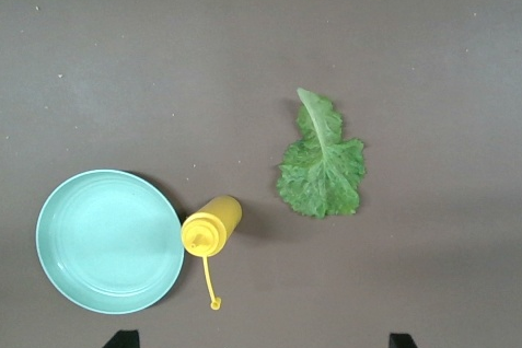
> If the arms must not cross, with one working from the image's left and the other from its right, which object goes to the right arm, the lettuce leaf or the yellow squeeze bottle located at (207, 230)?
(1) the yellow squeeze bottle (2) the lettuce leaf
(2) the lettuce leaf
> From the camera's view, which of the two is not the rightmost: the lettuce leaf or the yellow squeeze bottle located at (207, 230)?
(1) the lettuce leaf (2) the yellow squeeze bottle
(2) the yellow squeeze bottle
